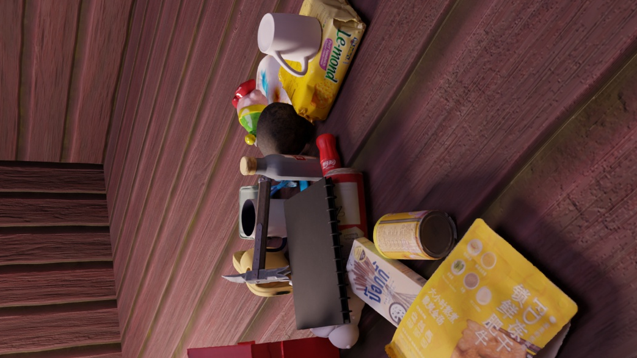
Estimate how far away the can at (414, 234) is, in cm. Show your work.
Edge pixels: (373, 234), (456, 234)
Real size: about 11.7 cm
Size in the image = 456 - 373 = 83 px
Focal length: about 560 px
Depth = focal length * real size / size in the image = 560 * 11.7 / 83 = 78.9 cm
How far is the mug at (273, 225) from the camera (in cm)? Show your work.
Edge pixels: (272, 199), (272, 252)
Real size: about 11.1 cm
Size in the image = 252 - 199 = 53 px
Depth = focal length * real size / size in the image = 560 * 11.1 / 53 = 117.3 cm
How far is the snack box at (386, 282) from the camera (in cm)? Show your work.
Edge pixels: (348, 258), (413, 302)
Real size: about 11.6 cm
Size in the image = sqrt((413 - 348)^2 + (302 - 258)^2) = 78 px
Depth = focal length * real size / size in the image = 560 * 11.6 / 78 = 83.3 cm
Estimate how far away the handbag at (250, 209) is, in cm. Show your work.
Edge pixels: (249, 185), (245, 239)
Real size: about 12.2 cm
Size in the image = sqrt((249 - 245)^2 + (239 - 185)^2) = 54 px
Depth = focal length * real size / size in the image = 560 * 12.2 / 54 = 126.5 cm
